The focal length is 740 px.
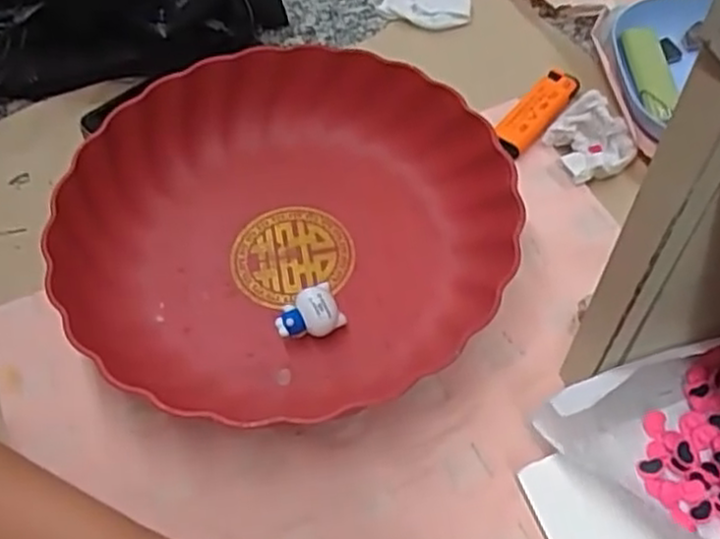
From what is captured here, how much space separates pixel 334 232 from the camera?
43.9 centimetres

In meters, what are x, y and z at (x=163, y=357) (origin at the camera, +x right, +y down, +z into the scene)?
(-0.105, 0.047, 0.397)

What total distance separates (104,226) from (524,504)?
0.271 m

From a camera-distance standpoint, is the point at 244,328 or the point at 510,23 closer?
the point at 244,328

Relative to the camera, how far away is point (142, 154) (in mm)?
447

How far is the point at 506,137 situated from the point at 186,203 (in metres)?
0.204

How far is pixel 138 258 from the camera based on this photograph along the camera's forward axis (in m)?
0.425

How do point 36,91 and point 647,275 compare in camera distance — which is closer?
point 647,275

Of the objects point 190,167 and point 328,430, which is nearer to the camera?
point 328,430

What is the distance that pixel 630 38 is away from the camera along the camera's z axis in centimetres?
51.6

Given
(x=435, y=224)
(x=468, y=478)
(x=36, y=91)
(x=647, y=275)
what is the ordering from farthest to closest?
(x=36, y=91) → (x=435, y=224) → (x=468, y=478) → (x=647, y=275)

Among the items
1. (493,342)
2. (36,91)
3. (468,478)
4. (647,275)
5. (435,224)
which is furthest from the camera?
(36,91)

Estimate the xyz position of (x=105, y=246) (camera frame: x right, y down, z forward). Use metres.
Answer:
(-0.144, -0.013, 0.418)

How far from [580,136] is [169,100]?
0.259 metres

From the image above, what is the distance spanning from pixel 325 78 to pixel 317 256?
12.3 centimetres

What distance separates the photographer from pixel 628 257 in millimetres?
281

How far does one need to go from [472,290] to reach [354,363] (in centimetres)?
7.5

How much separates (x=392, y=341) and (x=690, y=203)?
188 millimetres

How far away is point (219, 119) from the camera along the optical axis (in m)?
0.474

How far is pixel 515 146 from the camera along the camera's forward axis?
0.465 metres

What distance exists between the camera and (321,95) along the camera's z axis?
47.9 centimetres

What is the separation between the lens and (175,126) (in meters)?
0.462

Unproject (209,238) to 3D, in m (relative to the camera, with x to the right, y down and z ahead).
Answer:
(-0.091, -0.019, 0.446)
